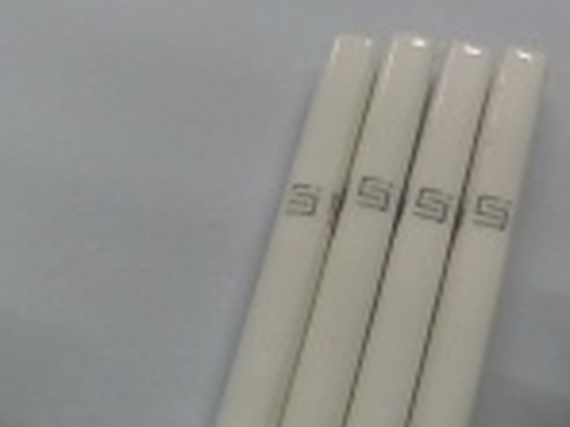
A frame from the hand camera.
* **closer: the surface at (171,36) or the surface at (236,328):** the surface at (236,328)
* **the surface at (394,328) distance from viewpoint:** 11 centimetres
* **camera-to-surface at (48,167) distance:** 12 centimetres
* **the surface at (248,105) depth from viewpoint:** 13 centimetres
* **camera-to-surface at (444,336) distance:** 11 centimetres
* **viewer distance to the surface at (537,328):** 11 centimetres
